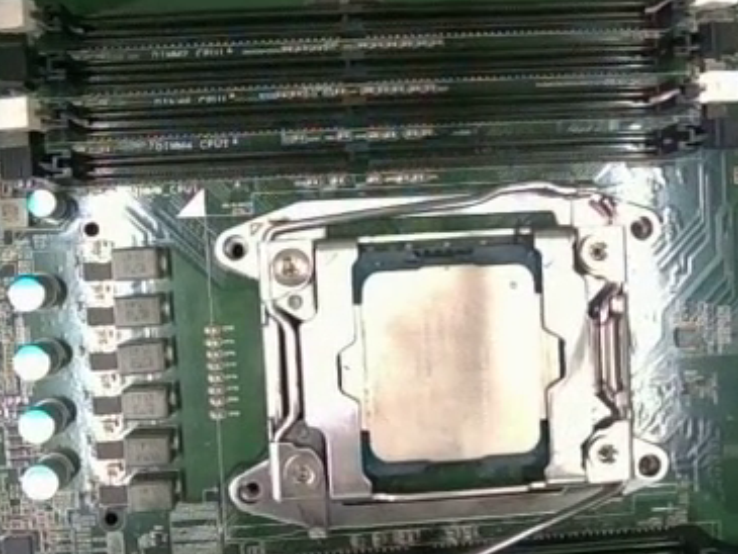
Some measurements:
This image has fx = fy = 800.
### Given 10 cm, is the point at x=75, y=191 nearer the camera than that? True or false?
false

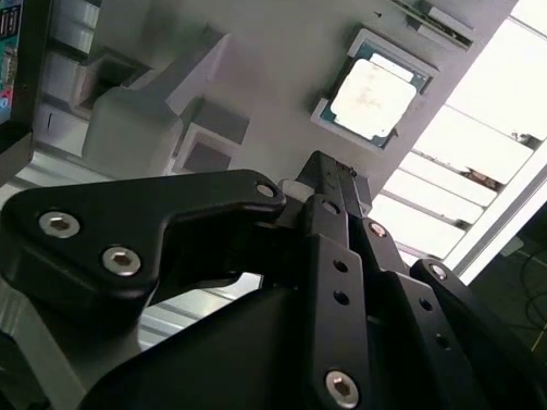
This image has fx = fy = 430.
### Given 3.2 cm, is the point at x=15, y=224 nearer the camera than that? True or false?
false

